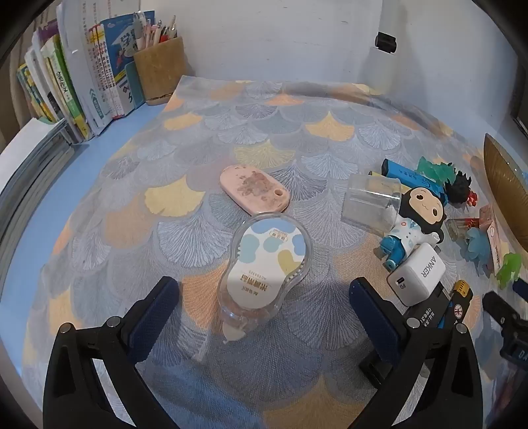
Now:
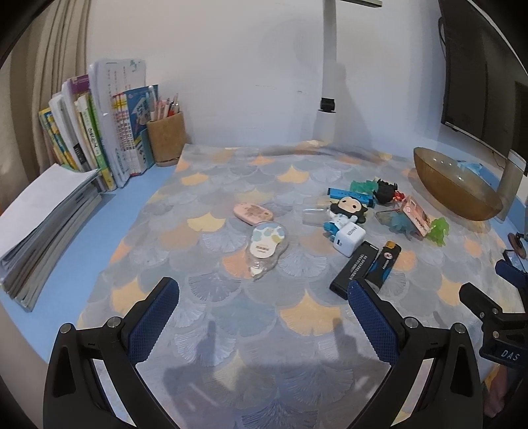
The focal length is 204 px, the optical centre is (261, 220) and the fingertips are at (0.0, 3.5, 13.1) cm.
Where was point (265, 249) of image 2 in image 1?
[259, 287]
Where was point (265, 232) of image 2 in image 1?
[267, 240]
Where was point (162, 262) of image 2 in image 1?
[99, 266]
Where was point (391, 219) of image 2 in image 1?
[469, 241]
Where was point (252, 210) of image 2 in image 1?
[253, 182]
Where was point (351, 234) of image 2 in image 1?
[428, 276]
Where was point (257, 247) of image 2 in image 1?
[245, 278]
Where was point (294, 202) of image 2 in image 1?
[330, 175]
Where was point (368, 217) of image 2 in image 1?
[443, 230]
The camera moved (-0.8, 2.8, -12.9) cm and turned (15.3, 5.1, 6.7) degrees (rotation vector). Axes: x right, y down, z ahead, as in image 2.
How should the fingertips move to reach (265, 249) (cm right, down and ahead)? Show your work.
Match in image 1: (259, 287)
Lens distortion: small
With the camera's turn undone = (259, 287) rotated by (-15.3, -5.1, -6.7) degrees = (252, 356)
Disparity in y = 356 - 249 = 107 px
Pixels from centre = 356 - 220 = 136 px
Depth = (focal length * move down - pixels from centre * move ahead) / disparity = (204 * 2.8 - 136 * (-12.9)) / 107 = (571.2 - (-1754.4)) / 107 = 2325.6 / 107 = 21.7 cm
Right of the camera = (x - centre x) * depth / focal length = (265 - 261) * 21.7 / 204 = 0.4 cm
Down from the camera = (y - centre y) * depth / focal length = (249 - 220) * 21.7 / 204 = 3.1 cm
From the fingertips = (right, down, depth) - fingertips = (0.4, 3.1, 21.7) - (0.0, 3.5, 13.1) = (0.4, -0.4, 8.6) cm
Between the fingers? no
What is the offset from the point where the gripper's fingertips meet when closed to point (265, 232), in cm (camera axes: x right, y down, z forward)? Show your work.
Match in image 1: (267, 240)
Lens distortion: small
With the camera's turn undone = (267, 240) rotated by (-15.3, -5.1, -6.7) degrees = (254, 298)
Disparity in y = 298 - 232 = 66 px
Pixels from centre = 298 - 220 = 78 px
Depth = (focal length * move down - pixels from centre * move ahead) / disparity = (204 * 2.8 - 78 * (-12.9)) / 66 = (571.2 - (-1006.2)) / 66 = 1577.4 / 66 = 23.9 cm
Right of the camera = (x - centre x) * depth / focal length = (265 - 261) * 23.9 / 204 = 0.5 cm
Down from the camera = (y - centre y) * depth / focal length = (232 - 220) * 23.9 / 204 = 1.4 cm
From the fingertips = (right, down, depth) - fingertips = (0.5, 1.4, 23.9) - (0.0, 3.5, 13.1) = (0.5, -2.1, 10.8) cm
Between the fingers? no
